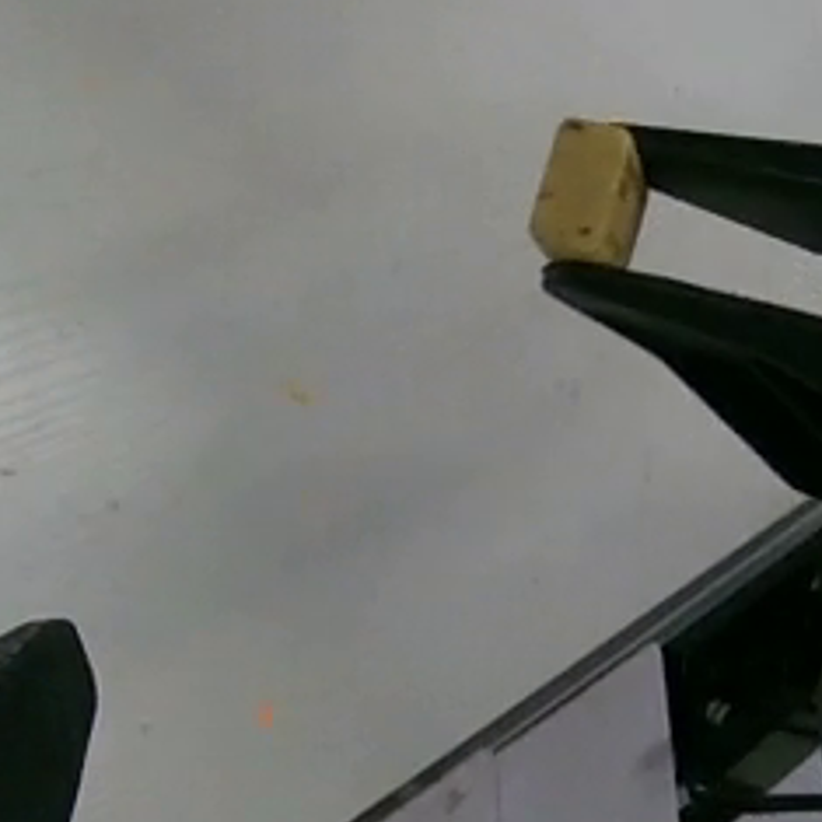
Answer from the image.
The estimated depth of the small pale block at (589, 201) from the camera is 0.231 m.
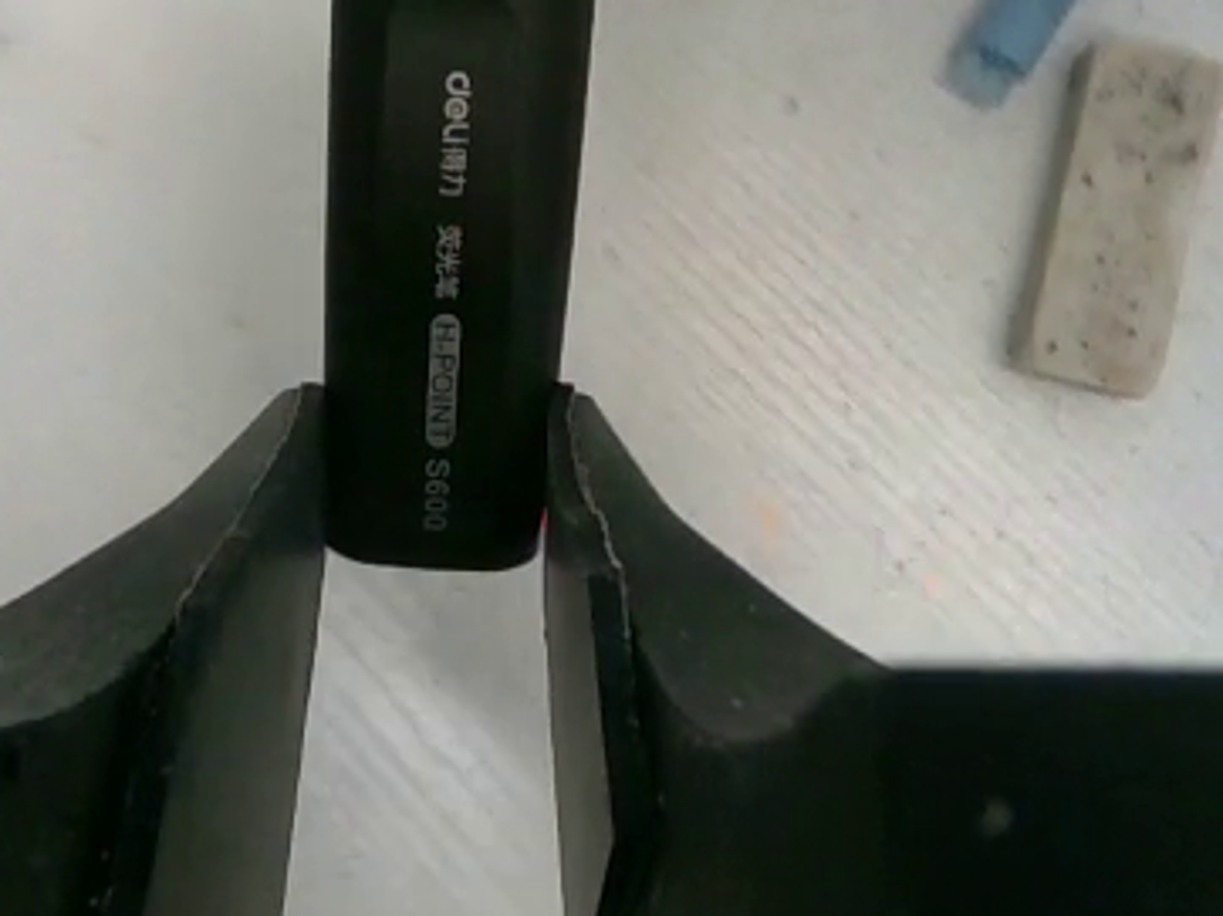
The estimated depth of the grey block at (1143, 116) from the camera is 0.203 m.
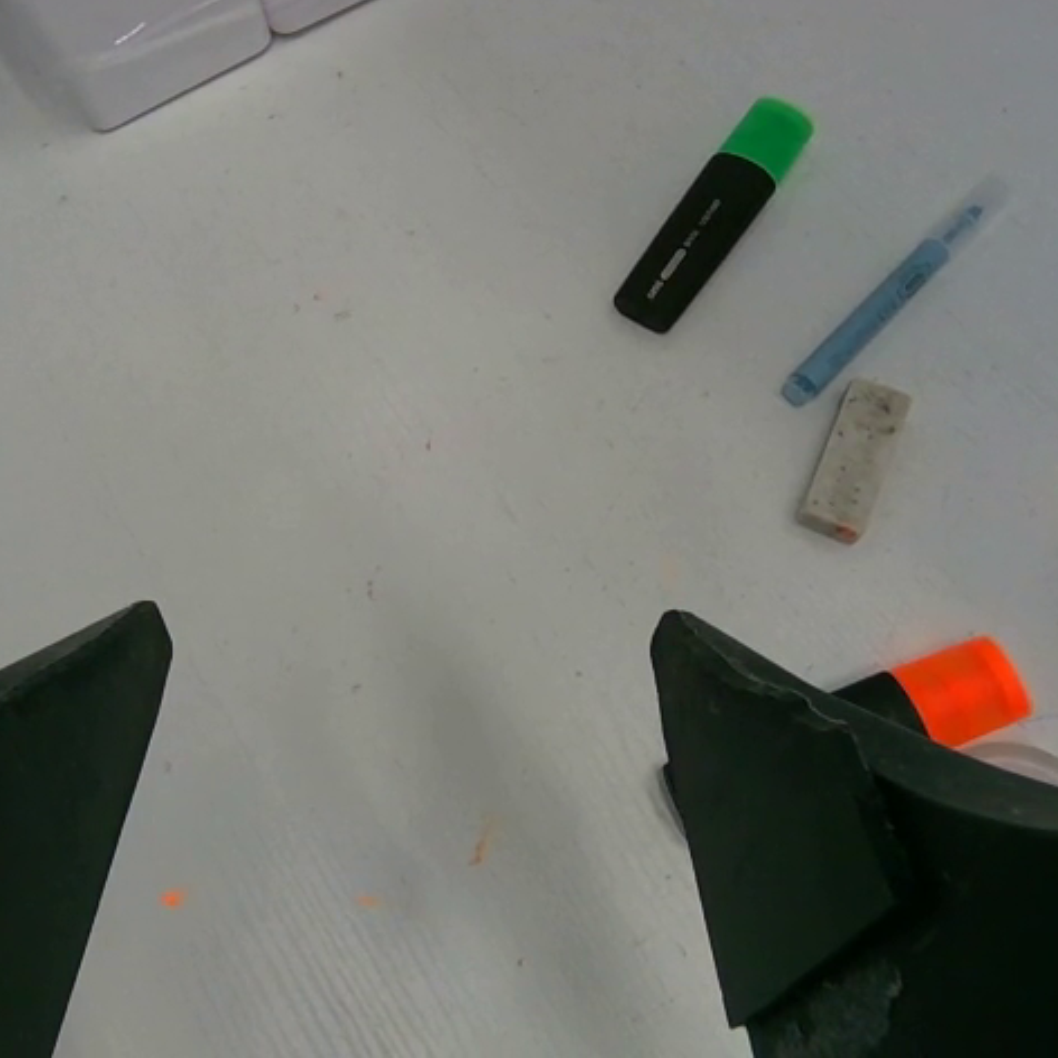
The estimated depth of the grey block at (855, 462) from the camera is 0.284 m.
